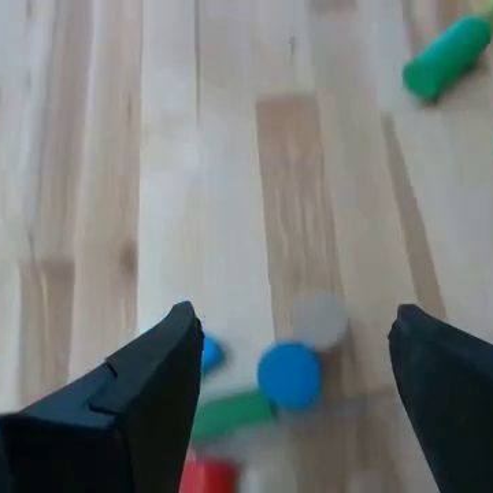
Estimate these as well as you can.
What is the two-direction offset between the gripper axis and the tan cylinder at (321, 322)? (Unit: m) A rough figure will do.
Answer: Right: 0.02 m; down: 0.05 m
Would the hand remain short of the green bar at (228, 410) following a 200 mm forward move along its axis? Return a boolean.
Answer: False
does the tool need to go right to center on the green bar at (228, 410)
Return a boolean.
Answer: False
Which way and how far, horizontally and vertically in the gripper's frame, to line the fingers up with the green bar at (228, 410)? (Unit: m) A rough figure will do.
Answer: Left: 0.02 m; down: 0.11 m
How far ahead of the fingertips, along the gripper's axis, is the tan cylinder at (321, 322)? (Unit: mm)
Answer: 94 mm
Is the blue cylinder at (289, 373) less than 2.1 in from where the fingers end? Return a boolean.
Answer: False
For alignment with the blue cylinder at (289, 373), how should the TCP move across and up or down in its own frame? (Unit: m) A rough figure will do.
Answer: Right: 0.01 m; down: 0.07 m
